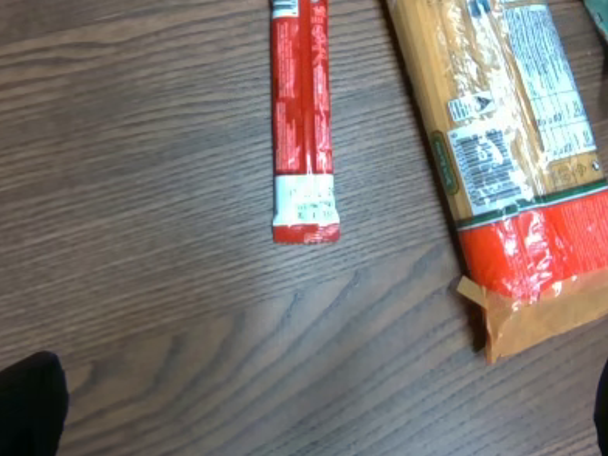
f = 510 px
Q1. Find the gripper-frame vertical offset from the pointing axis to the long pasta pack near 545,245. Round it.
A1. down: 5 centimetres

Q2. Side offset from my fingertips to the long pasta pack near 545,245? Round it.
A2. right: 11 centimetres

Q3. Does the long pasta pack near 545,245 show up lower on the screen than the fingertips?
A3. no

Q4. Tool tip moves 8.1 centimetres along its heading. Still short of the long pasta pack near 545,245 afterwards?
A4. yes

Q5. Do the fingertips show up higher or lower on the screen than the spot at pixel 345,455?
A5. higher

